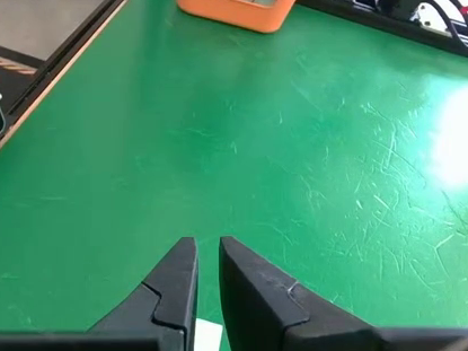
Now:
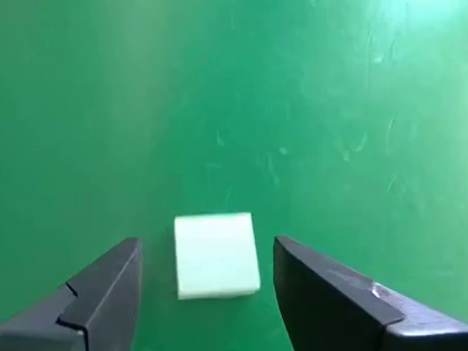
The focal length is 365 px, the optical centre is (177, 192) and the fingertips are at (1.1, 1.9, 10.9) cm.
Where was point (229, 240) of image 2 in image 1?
[209, 339]
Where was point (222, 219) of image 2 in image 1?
[211, 325]
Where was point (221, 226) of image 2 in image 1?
[208, 329]
